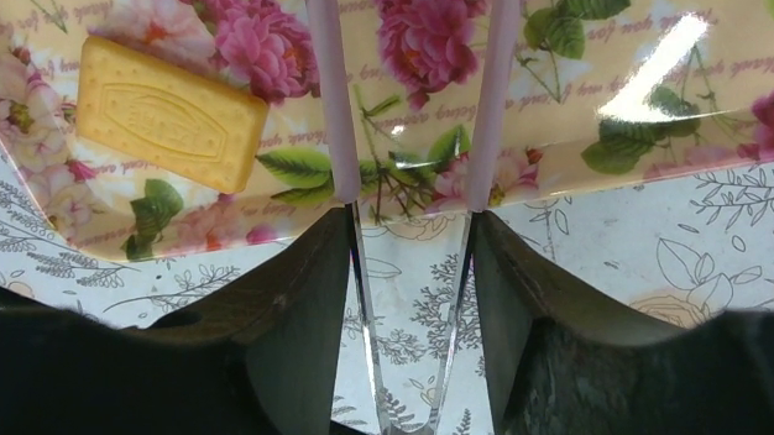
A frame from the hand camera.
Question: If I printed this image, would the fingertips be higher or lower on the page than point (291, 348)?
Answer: higher

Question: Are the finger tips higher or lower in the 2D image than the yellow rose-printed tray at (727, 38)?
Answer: lower

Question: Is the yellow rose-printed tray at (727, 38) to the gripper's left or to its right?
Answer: right

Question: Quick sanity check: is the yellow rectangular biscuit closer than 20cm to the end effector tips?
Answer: yes

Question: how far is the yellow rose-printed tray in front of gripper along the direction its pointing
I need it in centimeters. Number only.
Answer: 4.0

